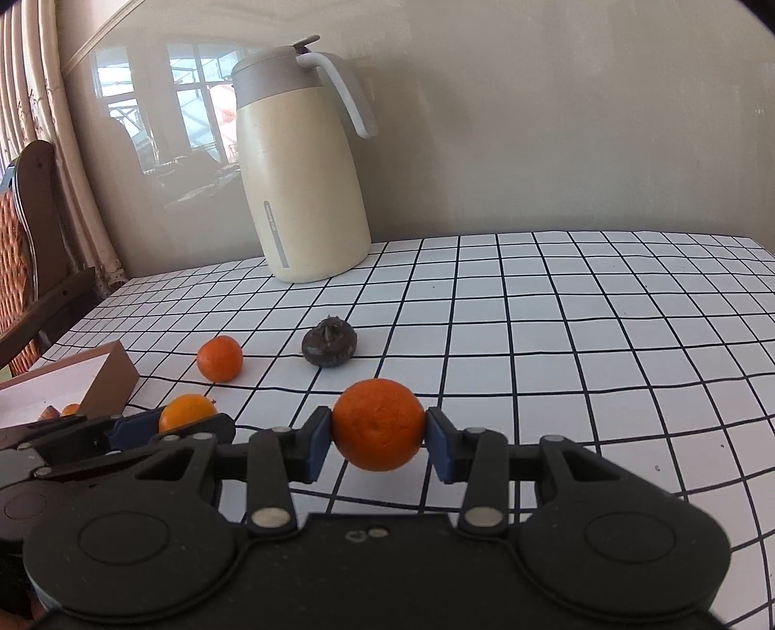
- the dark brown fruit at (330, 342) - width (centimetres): 4.3
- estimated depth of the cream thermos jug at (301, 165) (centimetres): 34.5
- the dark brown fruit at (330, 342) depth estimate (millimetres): 265
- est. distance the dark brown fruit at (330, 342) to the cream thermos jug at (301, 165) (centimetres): 20.3
